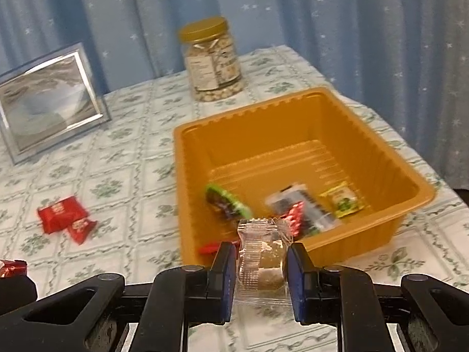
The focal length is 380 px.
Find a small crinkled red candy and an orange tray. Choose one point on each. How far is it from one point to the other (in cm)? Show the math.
Small crinkled red candy: at (56, 216), depth ~ 45.1 cm
Orange tray: at (306, 137), depth ~ 52.3 cm
Offset across the image ~ 34.8 cm
Depth offset = 52.3 - 45.1 = 7.2 cm
Distance = sqrt(offset across the image**2 + depth offset**2) = sqrt(34.8**2 + 7.2**2) = 35.5 cm
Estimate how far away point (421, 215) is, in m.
0.36
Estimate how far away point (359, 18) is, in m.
1.01
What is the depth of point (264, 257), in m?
0.14
